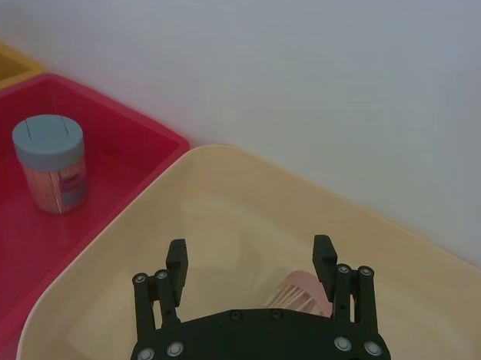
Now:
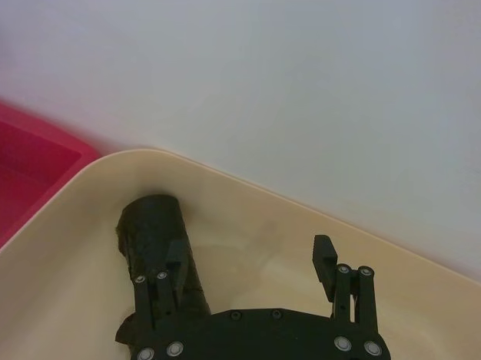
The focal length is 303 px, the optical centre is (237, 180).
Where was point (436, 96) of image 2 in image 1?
[455, 114]
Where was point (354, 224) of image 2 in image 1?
[387, 217]
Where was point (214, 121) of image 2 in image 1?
[287, 127]
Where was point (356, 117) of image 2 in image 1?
[396, 128]
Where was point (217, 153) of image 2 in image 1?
[283, 153]
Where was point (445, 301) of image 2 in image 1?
[459, 290]
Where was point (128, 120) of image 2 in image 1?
[217, 123]
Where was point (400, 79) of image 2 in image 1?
[430, 101]
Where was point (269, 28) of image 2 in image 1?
[343, 62]
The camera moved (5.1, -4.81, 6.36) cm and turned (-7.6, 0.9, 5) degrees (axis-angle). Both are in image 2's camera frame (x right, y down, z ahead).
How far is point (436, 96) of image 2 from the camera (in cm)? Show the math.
In image 1: (455, 114)
Lens distortion: small
Corrected for the turn = (455, 114) rotated by (7.6, -0.9, -5) degrees = (448, 52)
Disparity in y = 52 - 96 = -44 px
Pixels from centre = 52 - 180 = -128 px
Depth = (focal length * move down - pixels from centre * move ahead) / disparity = (303 * (-4.81) - (-128) * 6.36) / (-44) = (-1457.43 - (-814.08)) / (-44) = -643.35 / (-44) = 14.6 cm
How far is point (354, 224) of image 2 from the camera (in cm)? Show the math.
In image 1: (387, 217)
Lens distortion: small
Corrected for the turn = (387, 217) rotated by (7.6, -0.9, -5) degrees = (381, 164)
Disparity in y = 164 - 224 = -60 px
Pixels from centre = 164 - 180 = -16 px
Depth = (focal length * move down - pixels from centre * move ahead) / disparity = (303 * (-4.81) - (-16) * 6.36) / (-60) = (-1457.43 - (-101.76)) / (-60) = -1355.67 / (-60) = 22.6 cm
